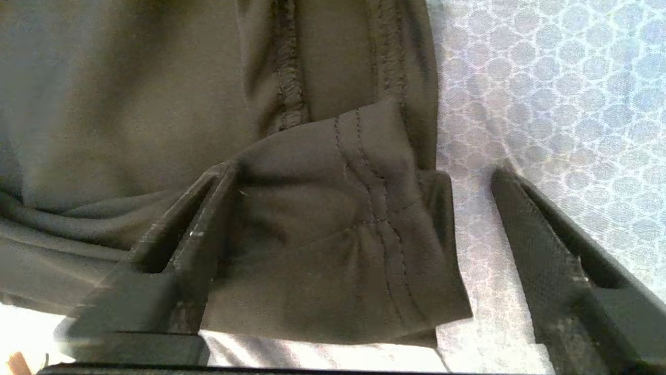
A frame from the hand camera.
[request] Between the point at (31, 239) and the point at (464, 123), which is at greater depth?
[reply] The point at (31, 239).
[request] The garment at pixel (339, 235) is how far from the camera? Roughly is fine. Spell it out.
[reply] Eleven centimetres.
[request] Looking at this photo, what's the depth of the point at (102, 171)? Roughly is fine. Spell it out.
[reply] Twelve centimetres.
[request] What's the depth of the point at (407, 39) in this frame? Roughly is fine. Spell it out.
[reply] Ten centimetres.
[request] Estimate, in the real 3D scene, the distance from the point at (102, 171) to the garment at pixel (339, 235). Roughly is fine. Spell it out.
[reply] Nine centimetres.
